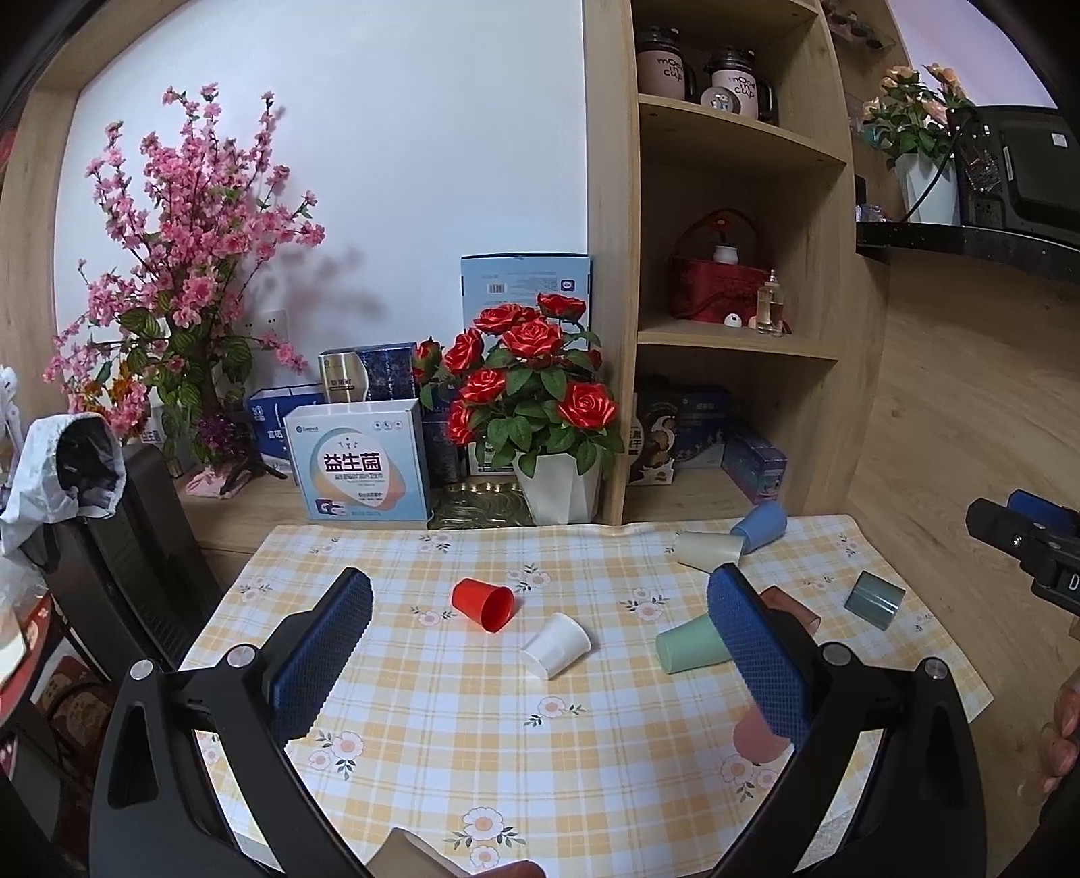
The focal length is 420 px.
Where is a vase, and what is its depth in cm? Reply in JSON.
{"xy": [560, 495], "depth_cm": 69.7}
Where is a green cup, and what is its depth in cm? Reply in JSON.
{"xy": [688, 648], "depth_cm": 42.2}
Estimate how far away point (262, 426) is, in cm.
90.4
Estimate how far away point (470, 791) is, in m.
0.30
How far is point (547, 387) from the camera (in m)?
0.54
